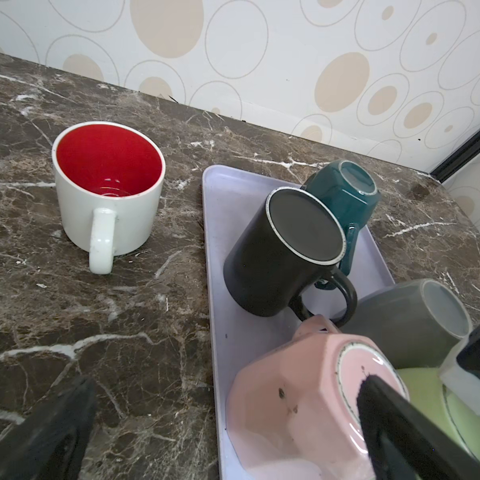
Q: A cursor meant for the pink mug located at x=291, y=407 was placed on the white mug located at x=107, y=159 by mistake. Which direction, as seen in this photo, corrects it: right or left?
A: right
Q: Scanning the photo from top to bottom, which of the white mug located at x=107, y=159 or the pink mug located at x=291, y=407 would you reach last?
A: the pink mug
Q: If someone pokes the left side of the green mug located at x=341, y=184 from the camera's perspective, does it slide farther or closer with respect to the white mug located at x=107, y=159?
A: farther
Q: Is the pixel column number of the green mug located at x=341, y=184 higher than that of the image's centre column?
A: yes
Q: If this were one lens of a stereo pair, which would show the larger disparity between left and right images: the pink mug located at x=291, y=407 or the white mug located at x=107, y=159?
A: the pink mug
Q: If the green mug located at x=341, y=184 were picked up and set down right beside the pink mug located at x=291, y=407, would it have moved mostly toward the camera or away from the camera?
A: toward the camera
